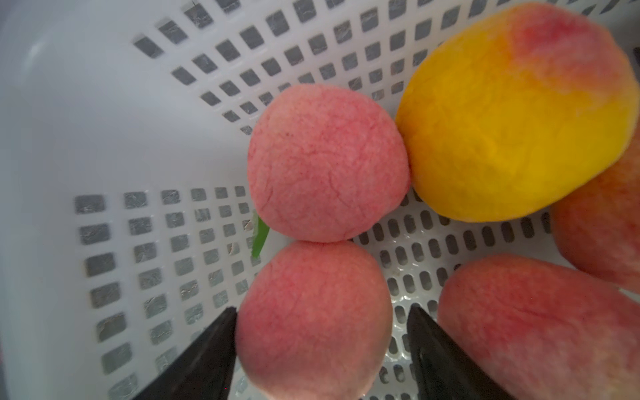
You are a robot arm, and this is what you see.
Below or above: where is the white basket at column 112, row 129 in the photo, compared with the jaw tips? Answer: above
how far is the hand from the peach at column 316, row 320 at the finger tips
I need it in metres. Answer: approx. 0.021 m
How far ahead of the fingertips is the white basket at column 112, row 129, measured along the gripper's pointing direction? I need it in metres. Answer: approx. 0.025 m
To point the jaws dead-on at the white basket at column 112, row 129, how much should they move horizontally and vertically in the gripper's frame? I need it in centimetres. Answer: 8.2 cm to the left, 7.0 cm up
